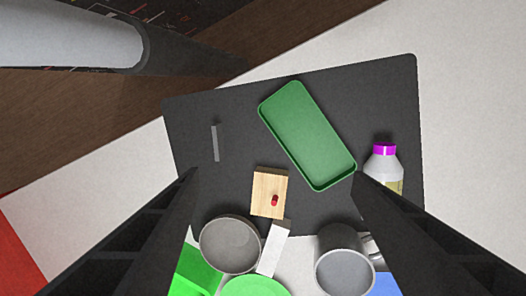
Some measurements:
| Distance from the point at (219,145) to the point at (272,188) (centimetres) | 11 |
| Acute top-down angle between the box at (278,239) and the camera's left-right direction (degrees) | 73 |
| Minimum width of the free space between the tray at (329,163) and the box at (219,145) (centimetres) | 7 |
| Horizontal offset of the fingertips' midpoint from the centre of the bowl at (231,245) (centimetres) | 23 |
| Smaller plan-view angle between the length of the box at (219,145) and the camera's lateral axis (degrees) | 86 |
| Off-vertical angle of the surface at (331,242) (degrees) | 1 |
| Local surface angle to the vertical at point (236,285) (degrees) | 68 |
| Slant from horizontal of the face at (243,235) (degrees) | 0 |
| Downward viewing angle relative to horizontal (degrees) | 73 |
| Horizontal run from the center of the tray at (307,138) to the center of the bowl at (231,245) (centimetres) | 22 |
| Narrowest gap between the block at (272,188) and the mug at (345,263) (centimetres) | 7 |
